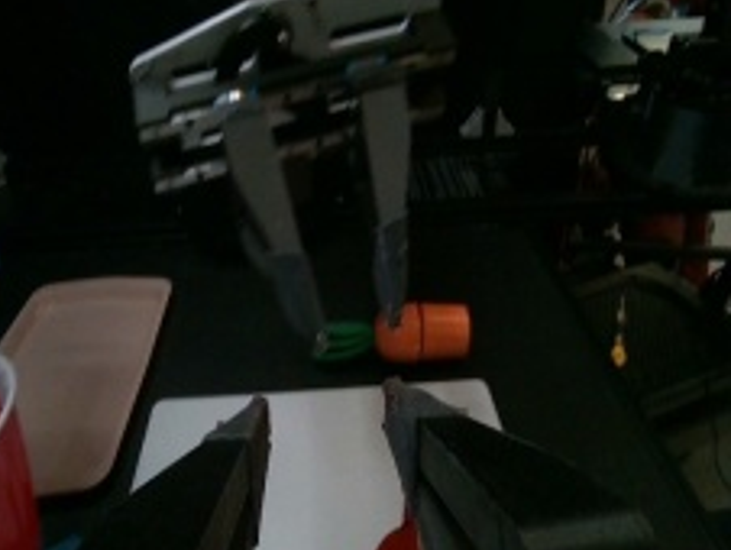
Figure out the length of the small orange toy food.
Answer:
3 in.
